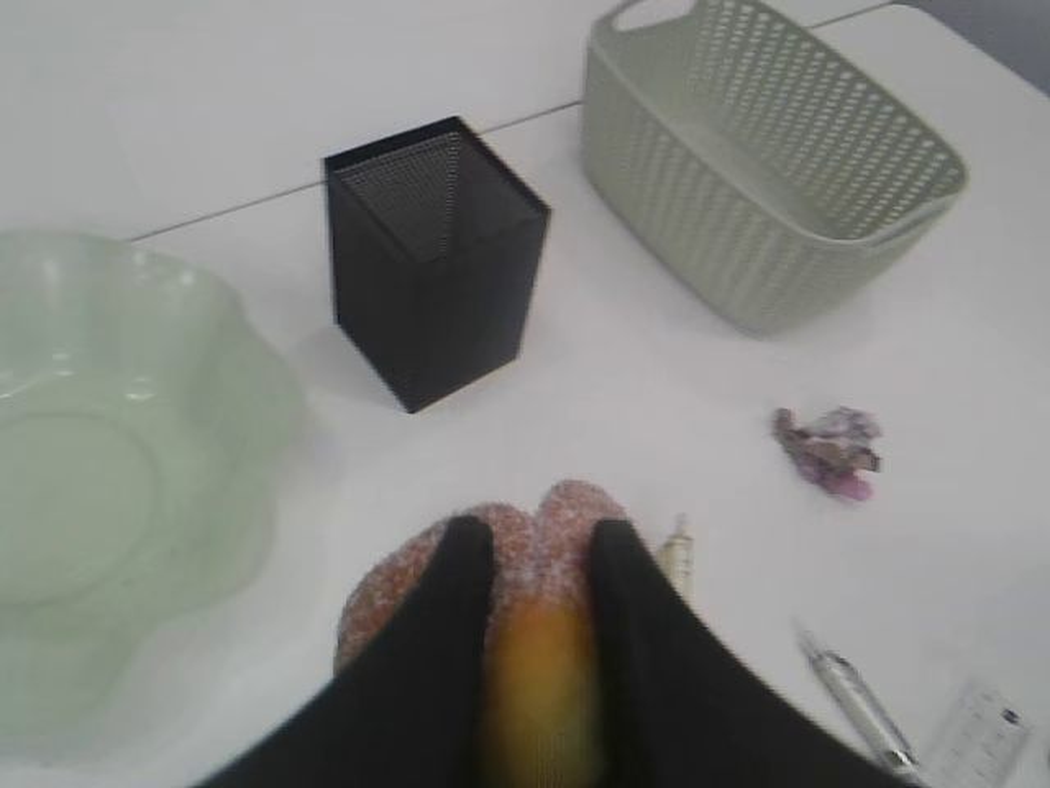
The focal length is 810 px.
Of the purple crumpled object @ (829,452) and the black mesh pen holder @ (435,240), the purple crumpled object is less tall.
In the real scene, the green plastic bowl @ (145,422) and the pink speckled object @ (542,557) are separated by 32.2 cm, point to point.
